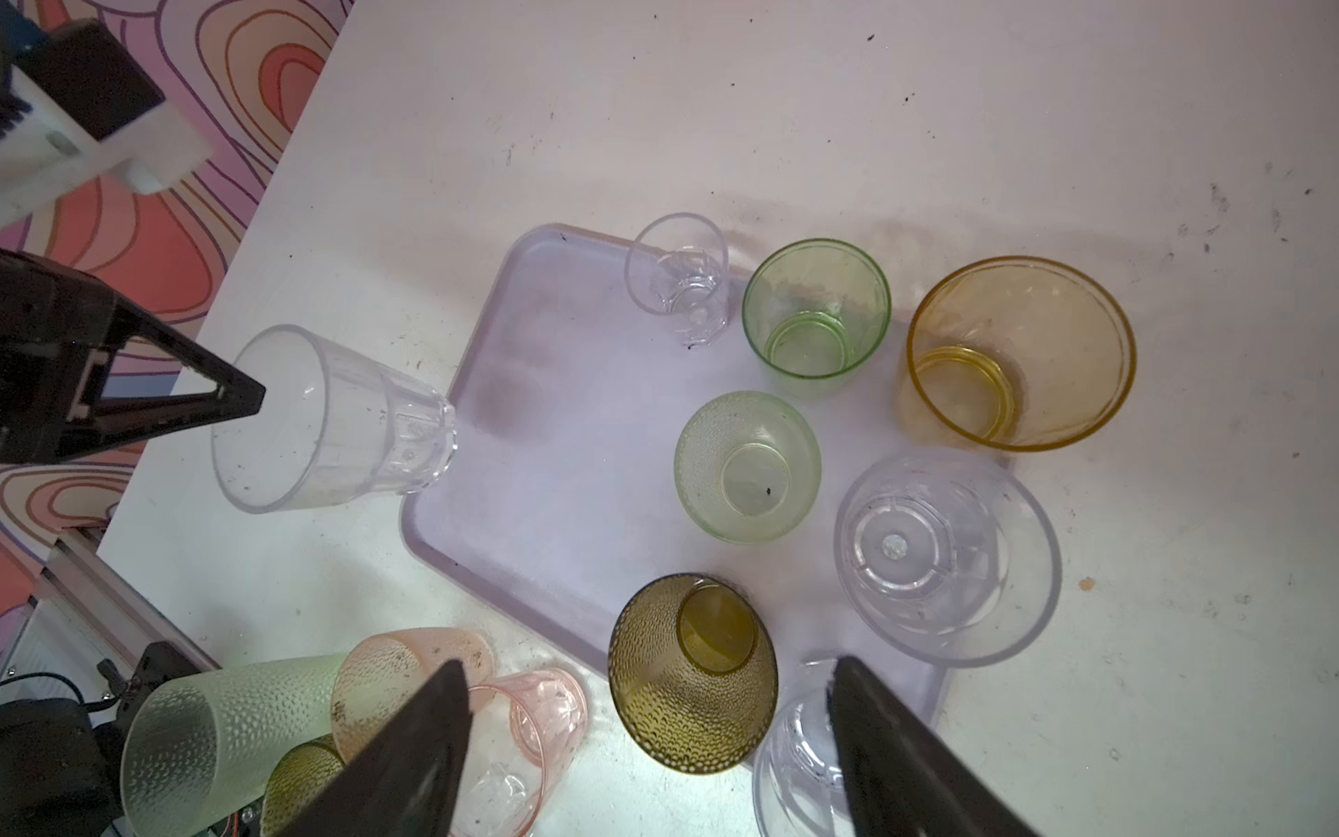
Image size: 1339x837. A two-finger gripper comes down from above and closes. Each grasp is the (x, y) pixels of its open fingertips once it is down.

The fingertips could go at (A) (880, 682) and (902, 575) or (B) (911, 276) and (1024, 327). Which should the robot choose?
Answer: A

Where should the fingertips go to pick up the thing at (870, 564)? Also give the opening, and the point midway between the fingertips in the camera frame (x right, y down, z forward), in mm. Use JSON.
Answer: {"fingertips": [[867, 394], [1038, 490]], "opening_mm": 82, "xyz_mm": [148, 10, 227]}

